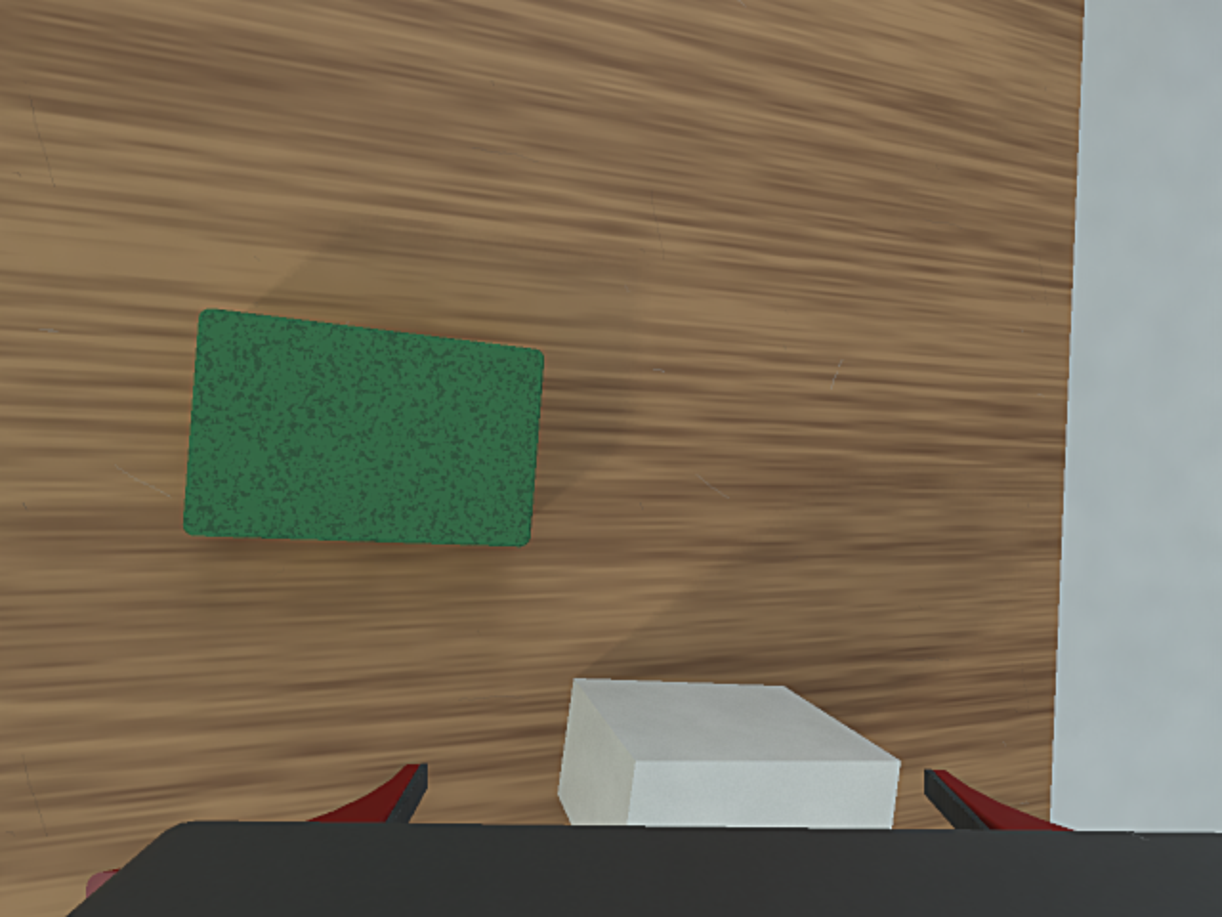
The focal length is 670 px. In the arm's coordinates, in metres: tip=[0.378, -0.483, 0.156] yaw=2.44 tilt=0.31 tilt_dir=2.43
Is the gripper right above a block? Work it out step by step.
Block: at (716, 759)
Spot straight below the gripper: (536, 609)
Gap right in the image ≈ 0.043 m
Gap up in the image ≈ -0.032 m
Image right, in the arm's axes = (cos(yaw), sin(yaw)) = (cos(2.44), sin(2.44)) = (-0.764, 0.645)
Image up, in the arm's axes = (-sin(yaw), cos(yaw)) = (-0.645, -0.764)
Move = gap right × image right + gap up × image up = 0.043 × (-0.764, 0.645) + (-0.032) × (-0.645, -0.764) = (-0.012, 0.052) m
Target = tip + move = (0.378, -0.483) + (-0.012, 0.052) = (0.366, -0.431) m
Distance to move = √((-0.012)² + 0.052²) = 0.053 m
Lined up (within 0.02 m)? 0.053 ≥ 0.02, so no
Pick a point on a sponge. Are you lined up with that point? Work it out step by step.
Sponge: at (359, 434)
Spot straight below the gripper: (536, 609)
Gap right in the image ≈ -0.063 m
Gap up in the image ≈ 0.067 m
Image right, in the arm's axes = (cos(yaw), sin(yaw)) = (cos(2.44), sin(2.44)) = (-0.764, 0.645)
Image up, in the arm's axes = (-sin(yaw), cos(yaw)) = (-0.645, -0.764)
Move = gap right × image right + gap up × image up = -0.063 × (-0.764, 0.645) + 0.067 × (-0.645, -0.764) = (0.005, -0.092) m
Target = tip + move = (0.378, -0.483) + (0.005, -0.092) = (0.383, -0.575) m
Distance to move = √(0.005² + (-0.092)²) = 0.092 m
Lined up (within 0.02 m)? 0.092 ≥ 0.02, so no
